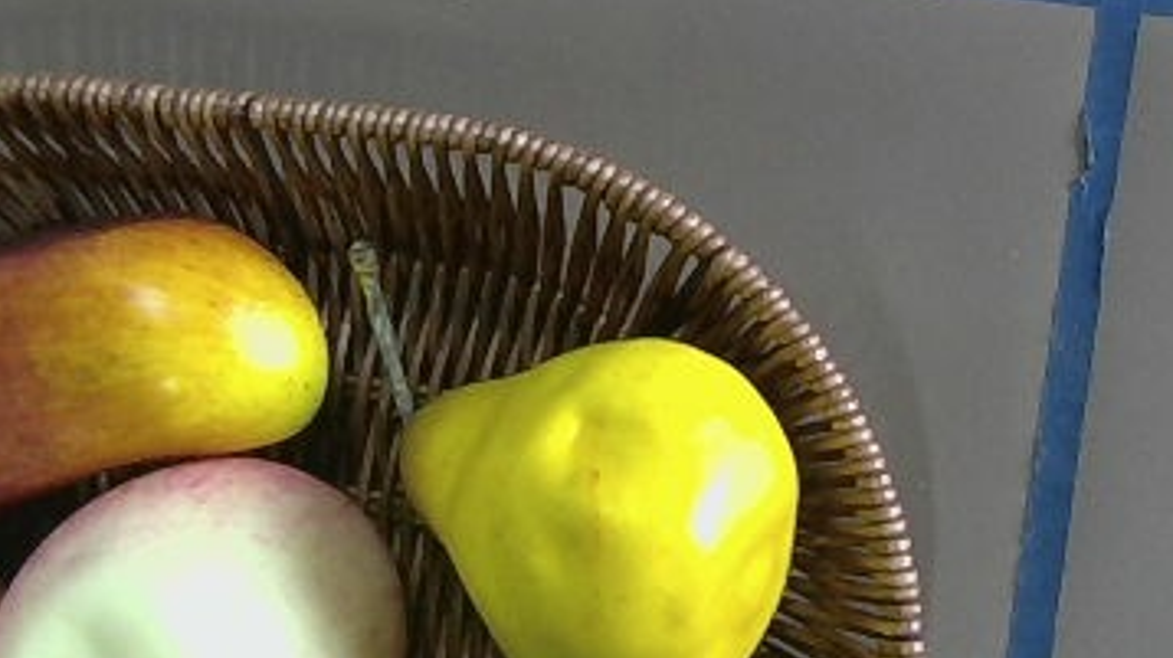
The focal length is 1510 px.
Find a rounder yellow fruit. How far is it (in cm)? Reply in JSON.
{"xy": [607, 492], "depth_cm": 27.7}
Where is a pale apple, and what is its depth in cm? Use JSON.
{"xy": [194, 649], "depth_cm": 28.8}
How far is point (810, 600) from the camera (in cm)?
33.2
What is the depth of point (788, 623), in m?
0.338
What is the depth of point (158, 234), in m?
0.319
